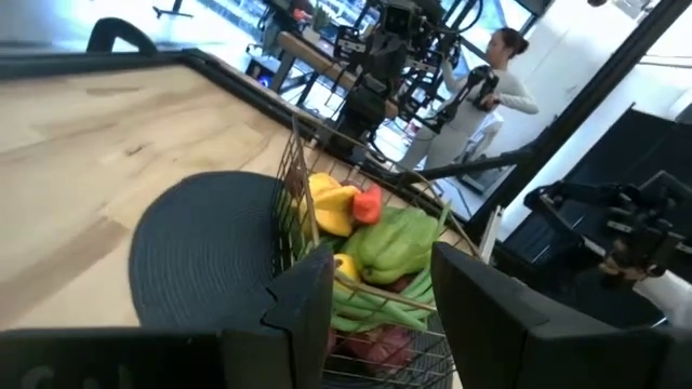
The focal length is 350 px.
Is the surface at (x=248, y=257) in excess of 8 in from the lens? Yes
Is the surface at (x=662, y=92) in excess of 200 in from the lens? No
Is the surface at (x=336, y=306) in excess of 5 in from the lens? Yes
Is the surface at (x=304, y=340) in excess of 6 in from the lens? No
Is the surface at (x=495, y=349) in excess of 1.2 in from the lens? Yes
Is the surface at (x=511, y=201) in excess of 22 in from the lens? Yes
